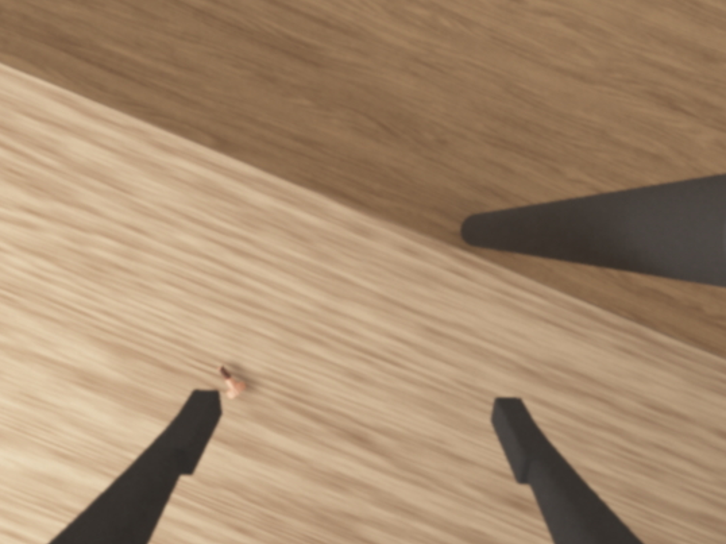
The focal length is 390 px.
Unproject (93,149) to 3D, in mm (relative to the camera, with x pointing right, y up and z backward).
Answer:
(-200, 91, -286)

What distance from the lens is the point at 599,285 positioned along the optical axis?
41.79 inches

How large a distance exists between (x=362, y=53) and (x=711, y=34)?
2.873 ft

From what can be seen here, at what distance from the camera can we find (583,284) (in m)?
1.062

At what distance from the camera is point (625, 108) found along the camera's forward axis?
39.83 inches

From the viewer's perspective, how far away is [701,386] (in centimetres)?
29.4

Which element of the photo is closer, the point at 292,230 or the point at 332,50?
the point at 292,230

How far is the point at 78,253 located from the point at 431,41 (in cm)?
99.7

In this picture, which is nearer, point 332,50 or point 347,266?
point 347,266

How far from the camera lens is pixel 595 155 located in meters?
1.026

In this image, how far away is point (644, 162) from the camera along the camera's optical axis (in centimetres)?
102.5

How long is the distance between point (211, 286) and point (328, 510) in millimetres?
204

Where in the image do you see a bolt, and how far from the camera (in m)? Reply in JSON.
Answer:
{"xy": [231, 382], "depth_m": 0.293}

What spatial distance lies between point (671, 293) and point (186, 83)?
1.419 m

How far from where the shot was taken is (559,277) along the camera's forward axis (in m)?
1.062

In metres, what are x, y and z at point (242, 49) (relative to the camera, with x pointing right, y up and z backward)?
(-0.317, 0.583, -1.019)

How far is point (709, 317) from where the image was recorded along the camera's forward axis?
106.4 centimetres
